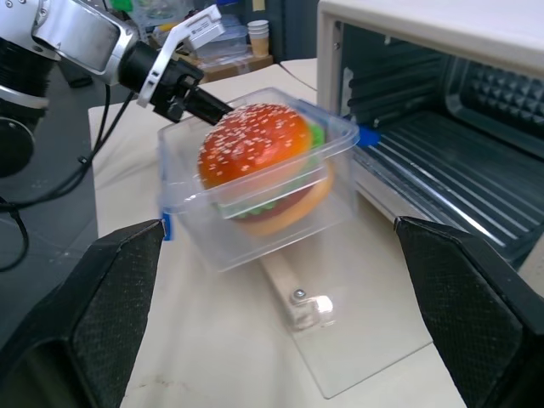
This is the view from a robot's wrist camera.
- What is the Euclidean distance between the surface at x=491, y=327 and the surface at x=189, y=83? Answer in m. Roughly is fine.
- approx 0.33 metres
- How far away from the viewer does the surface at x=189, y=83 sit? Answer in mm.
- The depth is 333 millimetres.
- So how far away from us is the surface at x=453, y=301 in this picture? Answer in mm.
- About 73 millimetres from the camera.
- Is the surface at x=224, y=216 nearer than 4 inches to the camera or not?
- no
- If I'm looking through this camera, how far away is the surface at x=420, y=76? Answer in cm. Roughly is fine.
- Around 39 centimetres.
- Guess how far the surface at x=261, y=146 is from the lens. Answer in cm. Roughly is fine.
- It's 22 centimetres away.
